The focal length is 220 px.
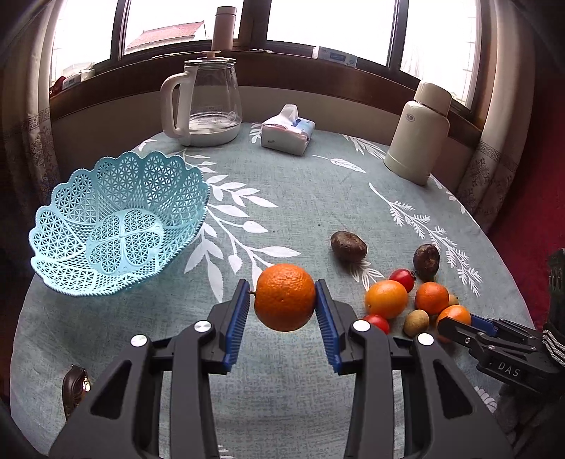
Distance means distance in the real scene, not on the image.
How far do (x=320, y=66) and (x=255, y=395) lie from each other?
73.4cm

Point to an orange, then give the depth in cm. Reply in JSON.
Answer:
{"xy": [284, 297], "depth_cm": 9.8}

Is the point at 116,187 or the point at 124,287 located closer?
the point at 124,287

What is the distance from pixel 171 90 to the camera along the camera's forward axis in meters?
0.292

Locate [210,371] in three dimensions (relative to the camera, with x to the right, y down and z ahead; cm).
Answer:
(-2.5, 5.1, 6.4)

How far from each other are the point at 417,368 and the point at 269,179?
309 mm

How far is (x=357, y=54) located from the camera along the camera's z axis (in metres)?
0.592

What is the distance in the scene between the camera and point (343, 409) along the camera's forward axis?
116mm

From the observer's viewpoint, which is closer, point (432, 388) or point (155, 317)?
point (432, 388)

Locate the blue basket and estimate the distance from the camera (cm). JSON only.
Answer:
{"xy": [117, 226], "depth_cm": 20.8}

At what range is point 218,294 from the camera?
183 mm

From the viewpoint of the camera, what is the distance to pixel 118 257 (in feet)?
0.597

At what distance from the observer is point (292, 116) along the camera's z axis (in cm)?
44.7

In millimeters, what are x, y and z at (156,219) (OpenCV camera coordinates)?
(-151, -15, 235)

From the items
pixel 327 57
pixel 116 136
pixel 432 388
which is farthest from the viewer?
pixel 116 136

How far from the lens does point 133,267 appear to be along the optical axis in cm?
18.2

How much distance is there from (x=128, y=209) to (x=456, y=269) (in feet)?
1.548

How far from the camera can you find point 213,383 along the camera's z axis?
0.401 feet

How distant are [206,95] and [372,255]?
1.359 feet
